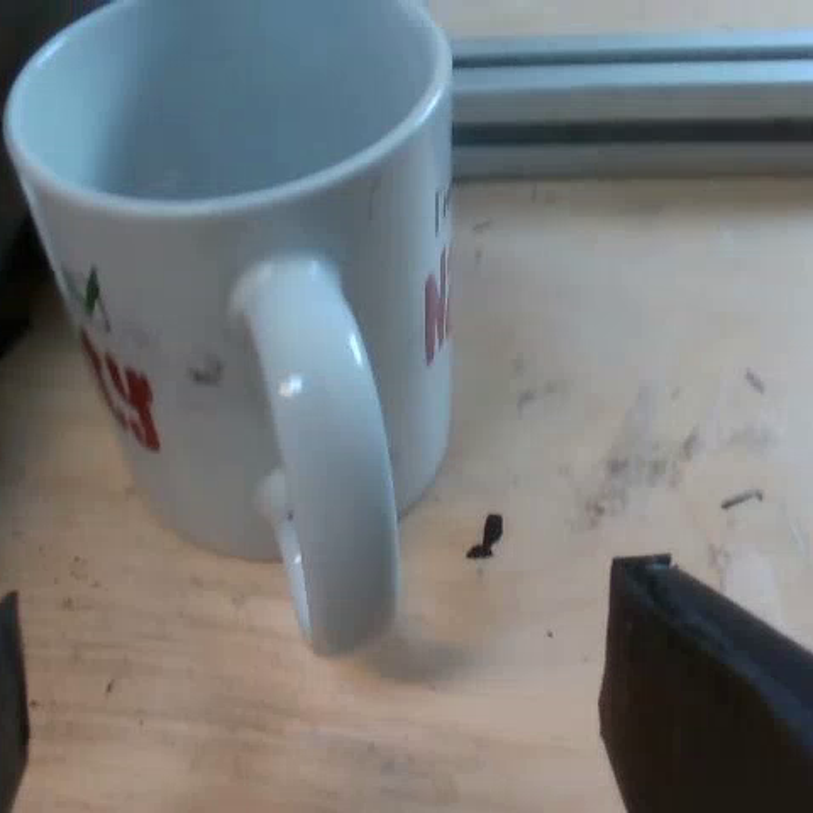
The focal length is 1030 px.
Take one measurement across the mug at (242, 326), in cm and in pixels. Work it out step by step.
Real size ≈ 7.7 cm
Endpoints: (77, 326), (449, 326)
Apparent size = 449 - 77 = 372 px
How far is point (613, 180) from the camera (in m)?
0.315
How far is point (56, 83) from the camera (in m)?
0.206
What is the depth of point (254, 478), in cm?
21.1
